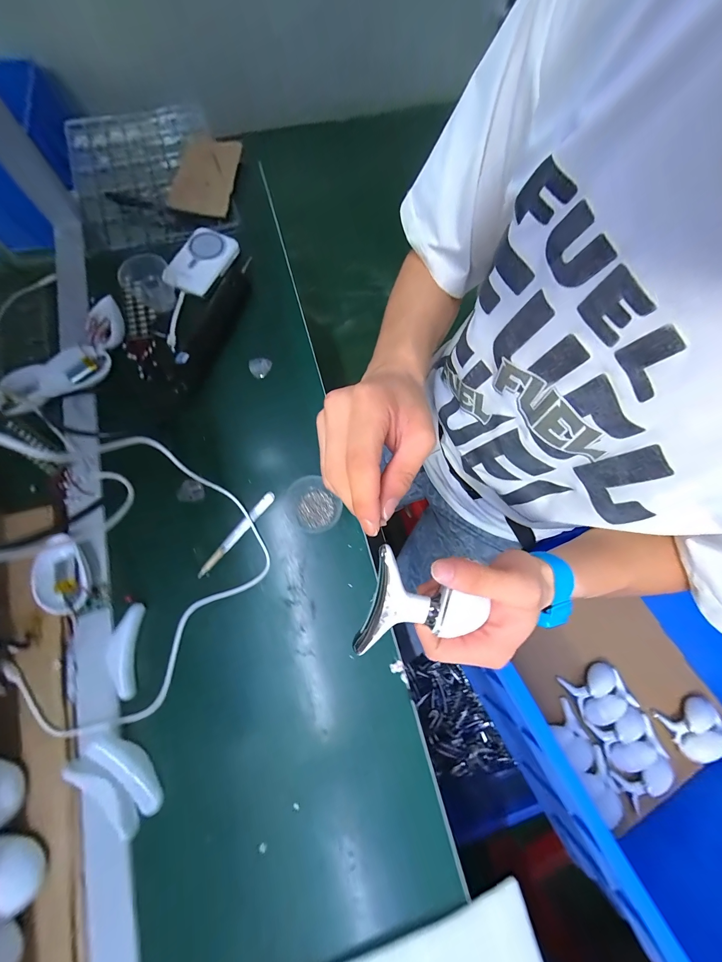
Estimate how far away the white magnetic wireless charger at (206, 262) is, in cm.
48.4
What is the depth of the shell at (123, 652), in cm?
34.1
